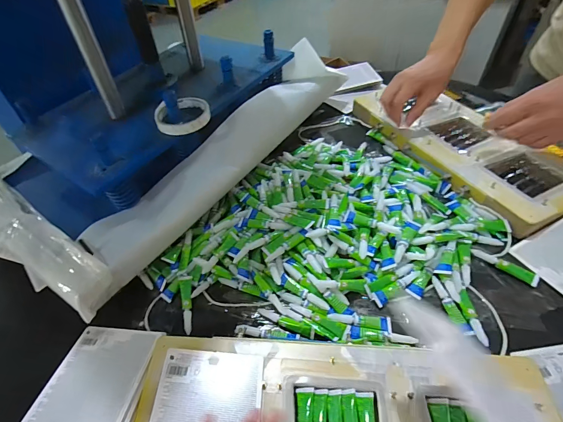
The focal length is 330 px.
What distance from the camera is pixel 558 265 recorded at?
49.2 centimetres

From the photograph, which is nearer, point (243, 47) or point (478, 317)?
point (478, 317)

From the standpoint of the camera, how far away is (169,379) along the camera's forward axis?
1.167ft

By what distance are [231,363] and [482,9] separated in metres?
0.737

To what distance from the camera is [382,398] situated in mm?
357

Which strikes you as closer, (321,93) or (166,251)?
(166,251)

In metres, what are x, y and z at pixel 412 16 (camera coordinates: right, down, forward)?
(0.797, -1.208, 2.136)

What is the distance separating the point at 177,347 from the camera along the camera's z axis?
38.8 centimetres

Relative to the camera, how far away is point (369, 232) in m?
0.519

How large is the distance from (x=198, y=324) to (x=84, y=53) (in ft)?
1.419

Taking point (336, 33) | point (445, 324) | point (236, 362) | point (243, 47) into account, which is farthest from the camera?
point (336, 33)

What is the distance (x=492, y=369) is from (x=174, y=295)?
1.321 feet

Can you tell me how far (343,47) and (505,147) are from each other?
1.948 m

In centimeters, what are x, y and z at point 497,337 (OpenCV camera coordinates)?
(26.1, 15.6, 43.3)

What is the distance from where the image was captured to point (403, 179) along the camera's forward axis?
24.78 inches

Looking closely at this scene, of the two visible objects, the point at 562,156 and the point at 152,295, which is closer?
the point at 152,295

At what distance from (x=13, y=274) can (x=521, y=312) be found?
0.726m

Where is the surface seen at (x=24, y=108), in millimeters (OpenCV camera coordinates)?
(-456, -181, 531)

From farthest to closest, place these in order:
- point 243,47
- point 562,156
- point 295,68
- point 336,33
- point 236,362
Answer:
point 336,33
point 243,47
point 295,68
point 562,156
point 236,362

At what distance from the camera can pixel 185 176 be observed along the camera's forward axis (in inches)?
20.68

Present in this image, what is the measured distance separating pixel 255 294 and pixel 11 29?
69.9cm

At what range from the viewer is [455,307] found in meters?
0.451

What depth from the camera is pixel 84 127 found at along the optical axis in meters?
0.523
